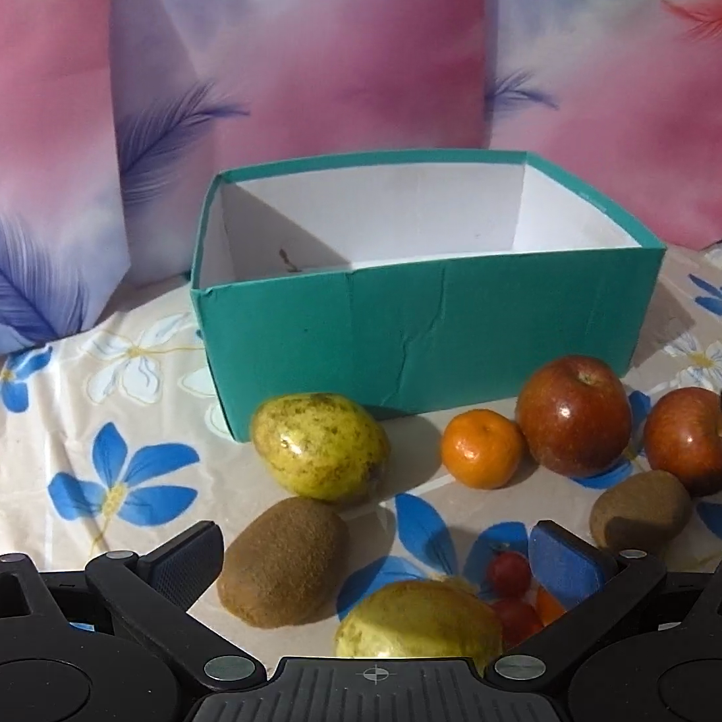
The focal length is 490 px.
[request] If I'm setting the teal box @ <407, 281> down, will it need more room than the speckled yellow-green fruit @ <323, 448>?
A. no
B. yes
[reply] B
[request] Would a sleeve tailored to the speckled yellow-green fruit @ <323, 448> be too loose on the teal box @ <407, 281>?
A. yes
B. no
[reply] B
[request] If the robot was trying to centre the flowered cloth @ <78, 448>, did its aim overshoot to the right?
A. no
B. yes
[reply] B
